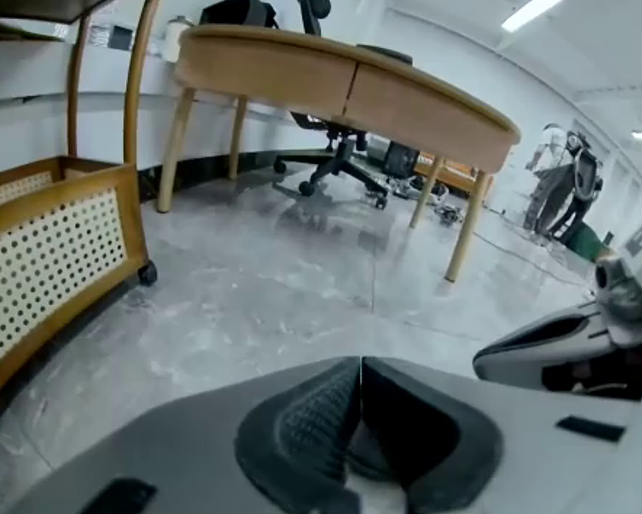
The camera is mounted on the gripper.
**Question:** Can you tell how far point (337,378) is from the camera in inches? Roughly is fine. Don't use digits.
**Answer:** Three inches

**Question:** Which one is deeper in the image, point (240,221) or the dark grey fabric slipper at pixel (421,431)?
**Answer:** No dark grey fabric slipper in view

